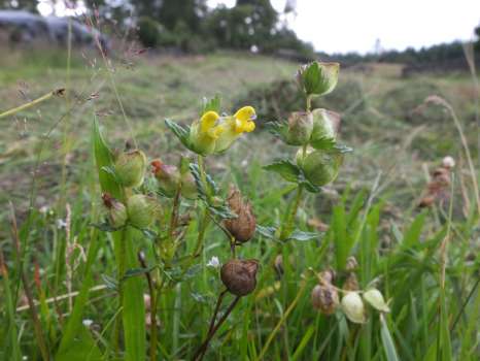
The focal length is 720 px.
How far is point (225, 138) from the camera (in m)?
0.221
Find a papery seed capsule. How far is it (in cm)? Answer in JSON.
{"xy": [242, 218], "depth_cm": 22.4}
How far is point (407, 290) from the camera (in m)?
0.337
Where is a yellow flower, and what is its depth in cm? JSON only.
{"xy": [236, 127], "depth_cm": 21.8}
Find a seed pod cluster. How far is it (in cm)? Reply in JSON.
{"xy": [349, 295], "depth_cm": 27.5}
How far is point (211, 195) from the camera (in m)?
0.221
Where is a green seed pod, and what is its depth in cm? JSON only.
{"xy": [319, 165], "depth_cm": 23.4}
